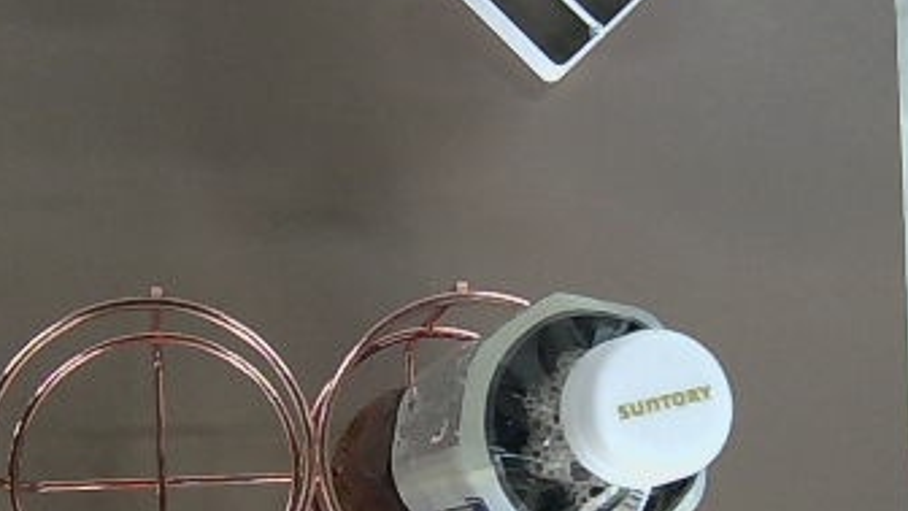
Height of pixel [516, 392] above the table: 17.8 cm
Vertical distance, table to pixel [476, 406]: 17.0 cm
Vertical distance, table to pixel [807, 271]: 0.0 cm
